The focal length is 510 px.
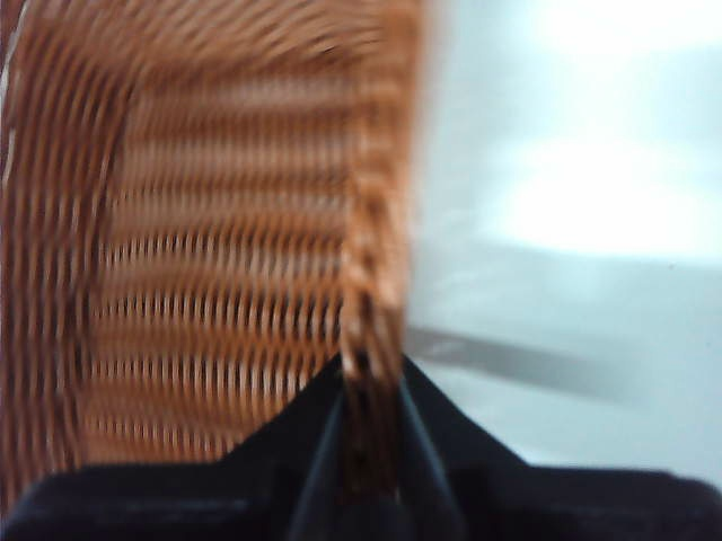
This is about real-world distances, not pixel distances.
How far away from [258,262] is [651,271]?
0.135 m

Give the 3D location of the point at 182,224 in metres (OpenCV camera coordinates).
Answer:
(-0.079, -0.019, 0.216)

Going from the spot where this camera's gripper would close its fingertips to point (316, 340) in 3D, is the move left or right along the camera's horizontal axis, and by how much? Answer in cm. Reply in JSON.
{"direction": "left", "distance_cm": 2.1}

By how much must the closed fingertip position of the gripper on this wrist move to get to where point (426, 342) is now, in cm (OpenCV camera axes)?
(1.8, -0.5, 4.9)

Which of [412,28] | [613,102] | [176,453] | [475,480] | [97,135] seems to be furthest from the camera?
[97,135]

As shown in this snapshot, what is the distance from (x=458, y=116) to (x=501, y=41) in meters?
0.028

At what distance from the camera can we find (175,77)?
0.712 ft

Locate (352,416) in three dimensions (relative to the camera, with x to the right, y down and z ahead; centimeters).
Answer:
(-0.4, 3.2, 10.9)

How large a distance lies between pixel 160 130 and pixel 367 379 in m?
0.170

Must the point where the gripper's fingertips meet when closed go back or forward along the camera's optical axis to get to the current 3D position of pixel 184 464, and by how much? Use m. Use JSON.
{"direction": "back", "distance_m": 0.064}

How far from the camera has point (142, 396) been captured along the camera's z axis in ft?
0.699

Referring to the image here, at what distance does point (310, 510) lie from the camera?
8.3cm

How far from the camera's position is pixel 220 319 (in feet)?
0.665

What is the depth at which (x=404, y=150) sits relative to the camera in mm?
121

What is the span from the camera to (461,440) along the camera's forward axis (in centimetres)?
8.8

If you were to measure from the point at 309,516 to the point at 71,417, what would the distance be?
0.182 m

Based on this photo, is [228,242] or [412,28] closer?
[412,28]

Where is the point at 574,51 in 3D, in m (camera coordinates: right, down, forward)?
(0.064, -0.069, 0.161)

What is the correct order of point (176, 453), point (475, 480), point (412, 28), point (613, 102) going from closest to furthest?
point (475, 480) < point (412, 28) < point (613, 102) < point (176, 453)

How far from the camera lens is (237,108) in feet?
0.685

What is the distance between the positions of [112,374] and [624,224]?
0.682 feet

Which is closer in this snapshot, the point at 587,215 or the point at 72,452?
the point at 587,215

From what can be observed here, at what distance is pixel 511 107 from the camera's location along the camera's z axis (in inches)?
6.57

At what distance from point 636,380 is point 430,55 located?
0.125 m

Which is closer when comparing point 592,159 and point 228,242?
point 592,159

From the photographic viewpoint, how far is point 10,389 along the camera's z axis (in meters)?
0.209

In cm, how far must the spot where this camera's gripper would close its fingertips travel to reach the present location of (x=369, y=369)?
1.5
